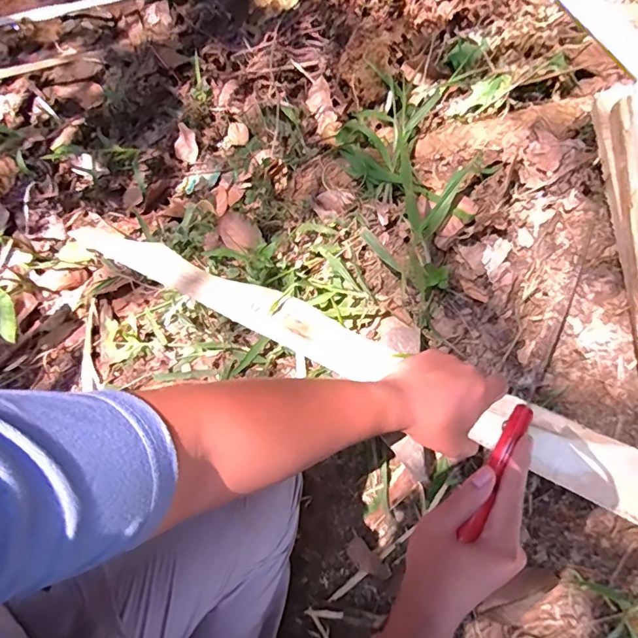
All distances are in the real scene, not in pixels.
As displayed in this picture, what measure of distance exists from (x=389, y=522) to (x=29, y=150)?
1162mm

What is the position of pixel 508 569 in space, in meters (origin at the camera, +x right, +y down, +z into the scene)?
(0.149, 0.197, 0.371)

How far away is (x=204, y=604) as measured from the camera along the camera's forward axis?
505 mm

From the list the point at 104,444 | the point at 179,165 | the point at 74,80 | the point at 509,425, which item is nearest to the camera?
the point at 104,444

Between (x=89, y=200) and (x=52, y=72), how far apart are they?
0.41m

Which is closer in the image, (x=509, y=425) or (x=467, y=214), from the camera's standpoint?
(x=509, y=425)

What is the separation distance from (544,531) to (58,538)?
1.817 feet

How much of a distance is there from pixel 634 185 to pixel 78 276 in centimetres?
95.6

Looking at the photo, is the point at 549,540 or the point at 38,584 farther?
the point at 549,540

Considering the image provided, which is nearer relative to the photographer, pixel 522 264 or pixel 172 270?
pixel 522 264

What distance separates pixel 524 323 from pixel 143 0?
1440mm

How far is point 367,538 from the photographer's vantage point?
0.63m

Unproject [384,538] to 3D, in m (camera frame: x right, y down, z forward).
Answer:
(0.086, 0.290, 0.622)

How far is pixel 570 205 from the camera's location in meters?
0.61

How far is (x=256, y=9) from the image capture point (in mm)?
1348

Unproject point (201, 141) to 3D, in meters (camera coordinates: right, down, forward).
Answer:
(-0.283, -0.426, 1.133)

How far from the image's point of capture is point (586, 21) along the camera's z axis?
0.64 meters

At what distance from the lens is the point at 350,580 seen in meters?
0.64

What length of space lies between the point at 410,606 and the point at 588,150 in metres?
0.58

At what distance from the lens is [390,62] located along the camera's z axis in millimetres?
935

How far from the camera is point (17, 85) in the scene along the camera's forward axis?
1.20 meters

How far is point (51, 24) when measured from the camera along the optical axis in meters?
1.38

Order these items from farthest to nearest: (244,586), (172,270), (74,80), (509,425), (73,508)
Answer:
(74,80) → (172,270) → (244,586) → (509,425) → (73,508)
